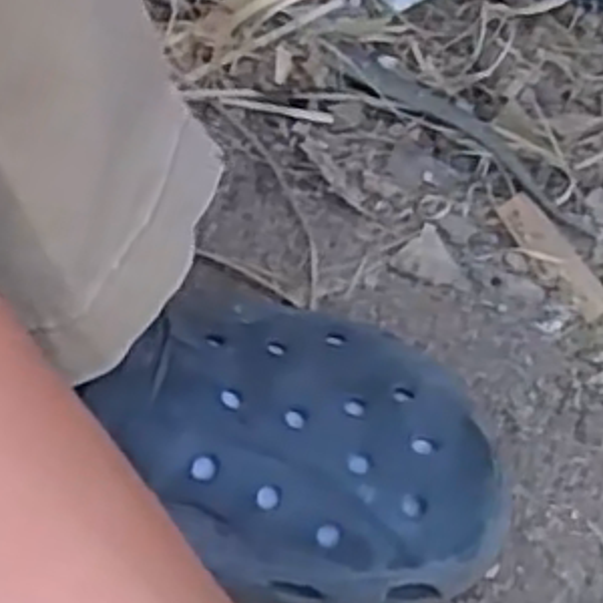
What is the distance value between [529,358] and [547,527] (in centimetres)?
7.4

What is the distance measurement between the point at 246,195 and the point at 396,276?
0.083m

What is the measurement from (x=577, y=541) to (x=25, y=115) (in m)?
0.274

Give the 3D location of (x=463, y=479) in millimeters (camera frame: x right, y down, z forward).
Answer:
(58, 63, 407)

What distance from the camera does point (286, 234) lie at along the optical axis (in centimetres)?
52.4

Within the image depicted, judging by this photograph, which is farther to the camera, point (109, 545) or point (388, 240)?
point (388, 240)

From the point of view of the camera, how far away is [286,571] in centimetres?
41.1

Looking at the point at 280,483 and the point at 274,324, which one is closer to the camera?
the point at 280,483

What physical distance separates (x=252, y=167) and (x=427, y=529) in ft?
0.683

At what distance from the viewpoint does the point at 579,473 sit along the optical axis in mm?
457

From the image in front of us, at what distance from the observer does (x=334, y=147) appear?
20.74 inches

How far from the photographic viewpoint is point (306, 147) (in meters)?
0.528

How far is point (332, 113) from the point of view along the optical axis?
0.531m

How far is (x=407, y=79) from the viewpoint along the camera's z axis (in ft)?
1.788

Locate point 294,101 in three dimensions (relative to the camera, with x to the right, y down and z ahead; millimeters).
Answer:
(-3, -95, 534)

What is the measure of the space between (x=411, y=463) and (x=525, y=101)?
0.711 feet

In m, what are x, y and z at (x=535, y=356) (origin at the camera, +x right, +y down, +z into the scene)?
(0.100, 0.024, 0.484)

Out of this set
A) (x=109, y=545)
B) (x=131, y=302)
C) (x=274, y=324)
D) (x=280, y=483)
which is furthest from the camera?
(x=274, y=324)

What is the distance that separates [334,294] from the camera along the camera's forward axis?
506mm

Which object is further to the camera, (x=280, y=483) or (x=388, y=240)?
(x=388, y=240)

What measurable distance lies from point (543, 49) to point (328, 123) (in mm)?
122

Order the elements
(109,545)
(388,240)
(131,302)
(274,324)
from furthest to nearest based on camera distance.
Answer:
(388,240) → (274,324) → (131,302) → (109,545)

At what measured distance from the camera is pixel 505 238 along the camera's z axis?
0.513 metres
